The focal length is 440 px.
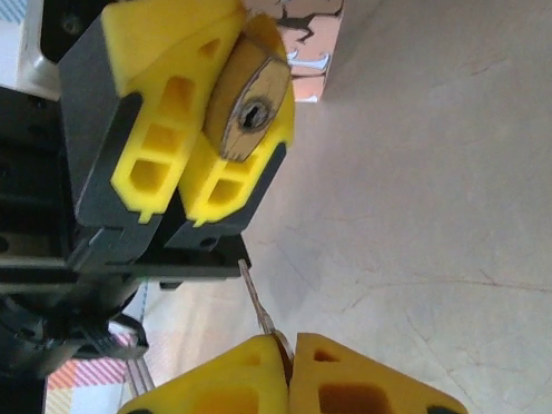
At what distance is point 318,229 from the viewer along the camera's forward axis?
25.5 centimetres

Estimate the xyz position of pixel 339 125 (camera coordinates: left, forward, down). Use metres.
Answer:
(-0.036, 0.246, -0.046)

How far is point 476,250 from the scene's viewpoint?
16.0 centimetres

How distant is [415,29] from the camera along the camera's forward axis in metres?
0.199

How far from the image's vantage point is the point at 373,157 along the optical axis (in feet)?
0.713

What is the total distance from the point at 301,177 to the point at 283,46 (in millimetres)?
165

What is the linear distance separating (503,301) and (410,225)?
52 millimetres

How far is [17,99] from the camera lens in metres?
0.147

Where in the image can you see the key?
[255, 301]

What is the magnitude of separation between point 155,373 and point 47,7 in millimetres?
479

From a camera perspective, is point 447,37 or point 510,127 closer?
point 510,127

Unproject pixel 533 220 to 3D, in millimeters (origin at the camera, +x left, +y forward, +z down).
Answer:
(-85, 142, 5)

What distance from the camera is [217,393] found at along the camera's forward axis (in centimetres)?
7.2

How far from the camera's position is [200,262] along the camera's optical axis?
0.158m

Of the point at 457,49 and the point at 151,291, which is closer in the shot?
the point at 457,49

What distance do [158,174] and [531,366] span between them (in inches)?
5.12

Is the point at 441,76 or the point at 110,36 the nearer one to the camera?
the point at 110,36

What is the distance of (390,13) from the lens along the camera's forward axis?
0.710 feet

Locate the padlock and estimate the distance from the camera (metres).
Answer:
(247,97), 0.108 metres
